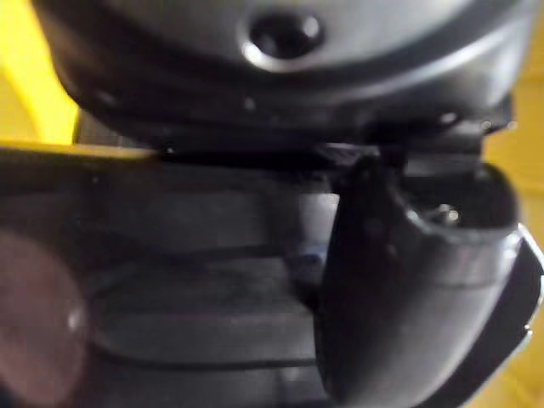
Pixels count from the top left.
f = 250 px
**Question:** From where this photo was taken, how far away is the point at (28,326)?
**Answer:** 77 mm

**Question:** The point at (70,308) further away than the point at (461,380)?
**Answer:** No

**Question:** Can you measure the point at (453,284) to the point at (291,147)?
**Answer:** 44 mm

**Question:** Estimate the camera's range to the point at (13,148).
**Answer:** 70 mm

**Question:** how far the point at (28,326) from the point at (461,380)
**Answer:** 156 mm

**Question:** the depth at the point at (453,284)?
**Answer:** 48 mm

**Question:** From the point at (70,308), how far is the point at (344,246)?
**Answer:** 85 mm

**Question:** Report the depth value at the point at (344,246).
**Answer:** 66 mm

